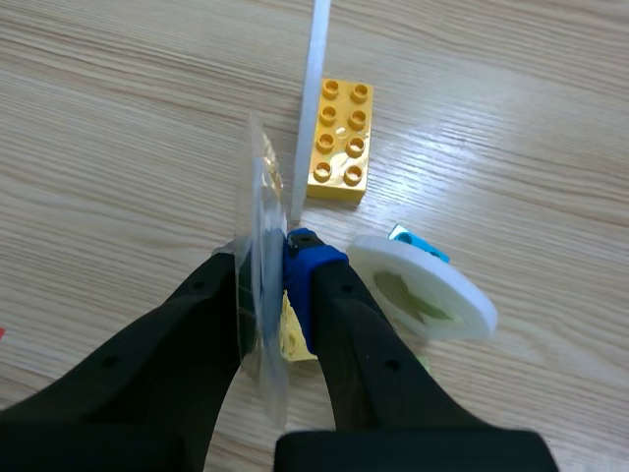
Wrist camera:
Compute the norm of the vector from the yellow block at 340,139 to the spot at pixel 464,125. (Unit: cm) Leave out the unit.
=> 9
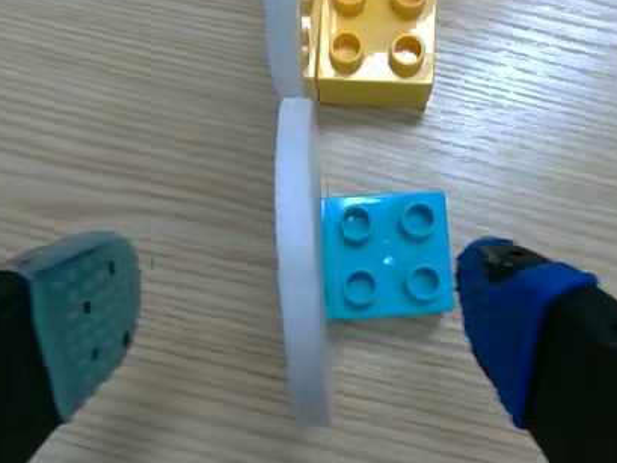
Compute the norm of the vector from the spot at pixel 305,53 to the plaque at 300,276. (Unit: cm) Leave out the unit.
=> 5
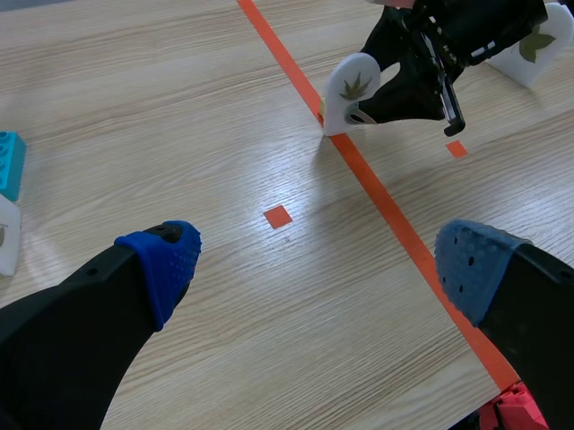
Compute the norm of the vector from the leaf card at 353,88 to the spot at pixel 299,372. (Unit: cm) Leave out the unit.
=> 24
